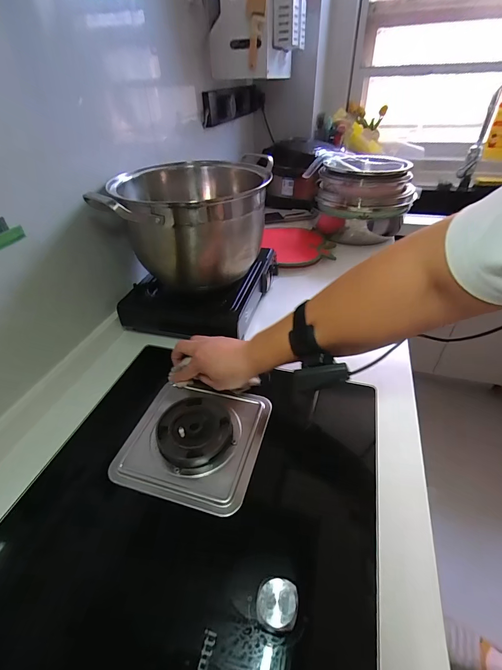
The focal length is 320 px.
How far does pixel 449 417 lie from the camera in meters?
1.54

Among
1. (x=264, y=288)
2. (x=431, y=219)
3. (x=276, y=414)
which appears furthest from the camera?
(x=431, y=219)

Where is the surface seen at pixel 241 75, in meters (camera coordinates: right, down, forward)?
(-0.028, -0.792, 0.976)

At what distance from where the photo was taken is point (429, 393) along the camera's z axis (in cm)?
159.8

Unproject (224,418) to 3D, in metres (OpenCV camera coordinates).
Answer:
(-0.040, 0.126, 0.484)

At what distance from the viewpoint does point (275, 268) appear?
796mm

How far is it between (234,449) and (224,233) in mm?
353

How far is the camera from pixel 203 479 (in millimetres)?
424

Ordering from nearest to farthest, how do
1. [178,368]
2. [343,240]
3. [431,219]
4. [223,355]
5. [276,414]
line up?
[223,355] → [178,368] → [276,414] → [343,240] → [431,219]

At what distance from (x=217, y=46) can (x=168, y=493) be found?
1138 millimetres

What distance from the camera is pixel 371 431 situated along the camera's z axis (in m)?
0.62

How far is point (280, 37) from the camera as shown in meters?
0.95

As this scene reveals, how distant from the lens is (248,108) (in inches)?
47.15

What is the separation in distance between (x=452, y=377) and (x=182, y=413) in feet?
5.02

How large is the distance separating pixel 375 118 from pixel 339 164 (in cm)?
107.6

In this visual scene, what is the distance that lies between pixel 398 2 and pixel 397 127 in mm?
555

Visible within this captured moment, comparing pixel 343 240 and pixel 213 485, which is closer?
pixel 213 485

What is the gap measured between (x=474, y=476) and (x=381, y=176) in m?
1.34

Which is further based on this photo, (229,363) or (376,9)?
(376,9)

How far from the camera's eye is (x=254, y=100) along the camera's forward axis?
117.7cm

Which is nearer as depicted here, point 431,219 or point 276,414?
point 276,414

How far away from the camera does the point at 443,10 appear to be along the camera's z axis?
57.47 inches

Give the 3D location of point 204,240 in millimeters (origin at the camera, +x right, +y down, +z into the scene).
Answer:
(-80, -161, 545)
